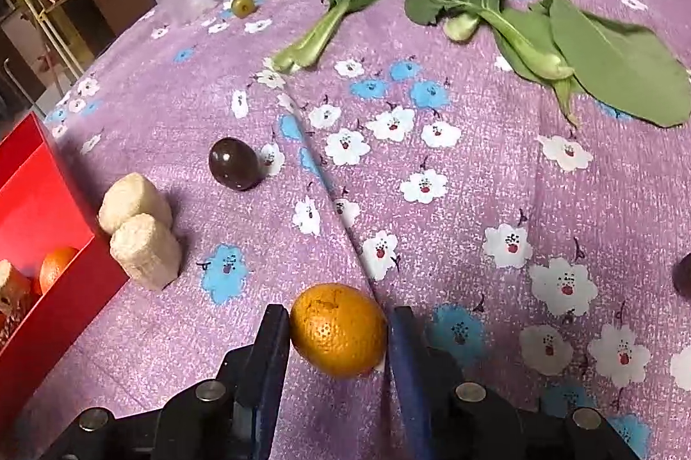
(1) Toward the green fruit at column 243, row 5 in the image: is the box at column 21, row 183 moved up or down?
A) up
B) down
Solution: A
(2) In the frame, is the orange at column 339, row 330 to the right or to the left of the dark plum?
A) left
B) right
Solution: B
(3) As the image shows it, is the dark plum left or right of the box at column 21, row 183?
A) left
B) right
Solution: B
(4) I need the box at column 21, row 183 at the green fruit at column 243, row 5. Do I move it left or right in the picture?
A) right
B) left
Solution: A
(5) Would the dark plum be too wide for fingers opened to 8 cm?
A) No
B) Yes
Solution: A
(6) does moving the dark plum to the orange at column 339, row 330 mean bringing it closer to the camera or farther from the camera?
A) farther
B) closer
Solution: B
(7) With respect to the picture, does the box at column 21, row 183 head down or up to reach the orange at column 339, row 330?
A) up
B) down
Solution: B
(8) The box at column 21, row 183 is fixed. To meet it, should the dark plum go farther from the camera or closer to the camera? Select one of those two.
A) closer
B) farther
Solution: B
